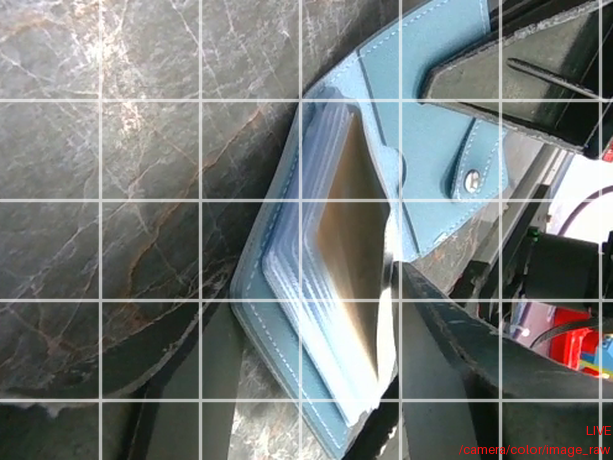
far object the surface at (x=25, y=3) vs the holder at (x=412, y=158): The holder at (x=412, y=158)
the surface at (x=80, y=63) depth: 0.103 m
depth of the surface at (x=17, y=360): 0.106 m
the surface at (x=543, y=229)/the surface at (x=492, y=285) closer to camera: The surface at (x=492, y=285)
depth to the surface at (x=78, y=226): 0.111 m
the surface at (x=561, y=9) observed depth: 0.192 m
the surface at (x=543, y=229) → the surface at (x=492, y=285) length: 0.164 m
